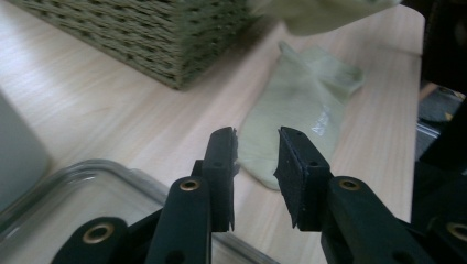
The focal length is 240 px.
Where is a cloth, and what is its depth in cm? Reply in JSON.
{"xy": [313, 84], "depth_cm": 24.0}
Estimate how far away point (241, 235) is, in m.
0.147
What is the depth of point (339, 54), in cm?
28.0
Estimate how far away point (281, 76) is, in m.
0.240
